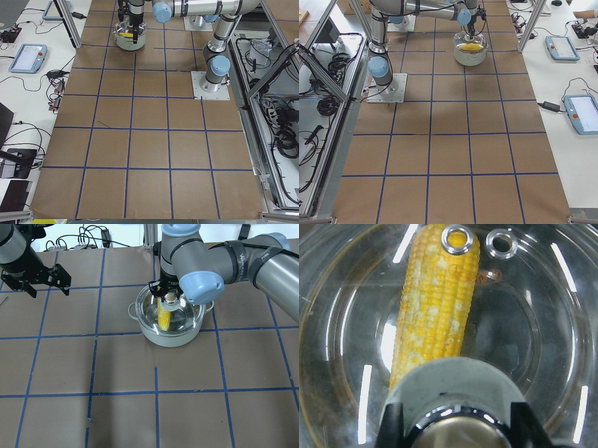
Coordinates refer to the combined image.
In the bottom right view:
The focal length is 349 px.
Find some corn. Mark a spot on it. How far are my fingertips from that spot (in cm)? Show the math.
Where the fingertips would meet: pixel (457, 424), depth ≈ 16.0 cm
Corn: pixel (440, 304), depth ≈ 22.9 cm
Forward = object depth - fingertip depth = 22.9 - 16.0 = 6.9 cm
Right of the fingertips ≈ -0.6 cm
Down from the fingertips ≈ -5.3 cm
Distance = √(forward² + right² + down²) = √(6.9² + (-0.6)² + (-5.3)²) = 8.7 cm
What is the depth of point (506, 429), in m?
0.135
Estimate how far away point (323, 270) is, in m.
0.205
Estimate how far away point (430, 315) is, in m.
0.230
